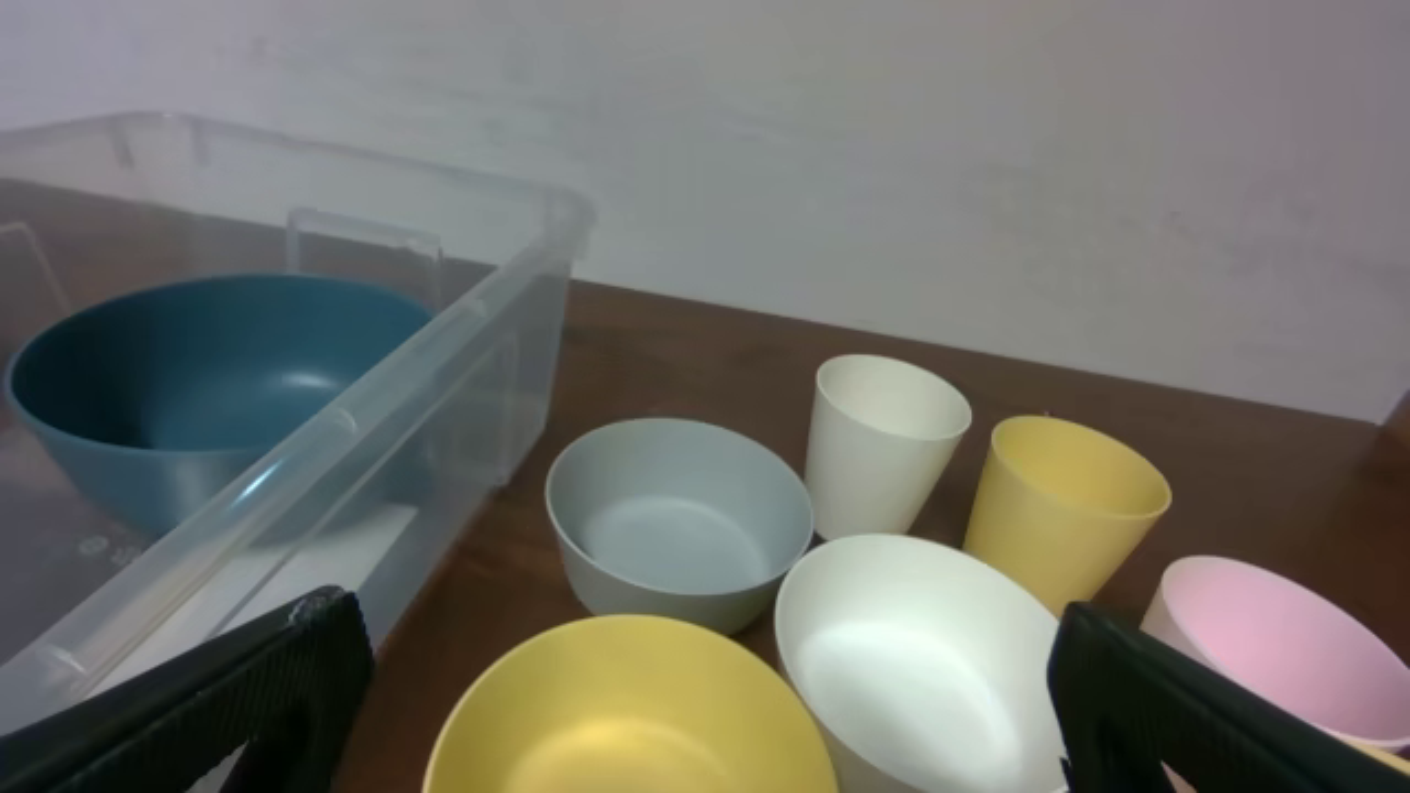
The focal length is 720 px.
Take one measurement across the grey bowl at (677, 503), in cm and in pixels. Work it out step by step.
Physical size ≈ 11.8 cm
Edges: (548, 502), (807, 542)
Size in pixels = √((807 - 548)² + (542 - 502)²) = 262 px
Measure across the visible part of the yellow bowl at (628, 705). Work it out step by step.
Physical size ≈ 10.8 cm
Edges: (459, 703), (800, 703)
Size in pixels = 800 - 459 = 341 px
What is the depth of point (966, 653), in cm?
30.8
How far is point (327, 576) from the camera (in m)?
0.21
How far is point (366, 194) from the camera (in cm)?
39.4
